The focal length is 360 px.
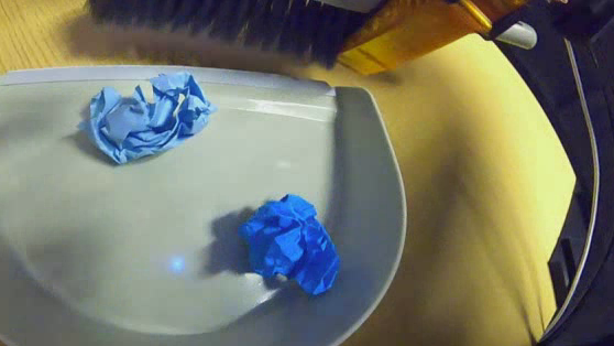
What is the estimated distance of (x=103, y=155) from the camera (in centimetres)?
14.0

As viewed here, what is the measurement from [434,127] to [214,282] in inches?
8.55

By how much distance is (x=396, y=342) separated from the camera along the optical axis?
0.198 meters

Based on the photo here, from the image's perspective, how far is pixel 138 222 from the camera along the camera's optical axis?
0.453ft

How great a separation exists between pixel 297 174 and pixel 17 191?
0.443ft

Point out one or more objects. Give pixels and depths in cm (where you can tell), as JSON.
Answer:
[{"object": "light blue paper ball", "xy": [146, 118]}, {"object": "dark blue paper ball", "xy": [293, 241]}, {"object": "grey dustpan", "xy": [97, 206], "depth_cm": 13.2}]

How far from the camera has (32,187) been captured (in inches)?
4.76

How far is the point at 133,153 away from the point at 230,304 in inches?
3.49

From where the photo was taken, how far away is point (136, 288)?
5.06 inches

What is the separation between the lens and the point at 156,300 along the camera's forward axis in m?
0.130

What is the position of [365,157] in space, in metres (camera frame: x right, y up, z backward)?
(0.031, 0.010, -0.182)

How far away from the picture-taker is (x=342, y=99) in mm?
195

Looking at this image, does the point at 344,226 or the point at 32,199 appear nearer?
the point at 32,199

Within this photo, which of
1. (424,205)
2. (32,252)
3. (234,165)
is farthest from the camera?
(424,205)

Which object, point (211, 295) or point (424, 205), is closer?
point (211, 295)

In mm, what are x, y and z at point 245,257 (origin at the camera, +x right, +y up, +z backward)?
(-27, -43, -153)

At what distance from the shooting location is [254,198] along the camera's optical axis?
0.535 feet

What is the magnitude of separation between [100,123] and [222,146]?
0.191 ft
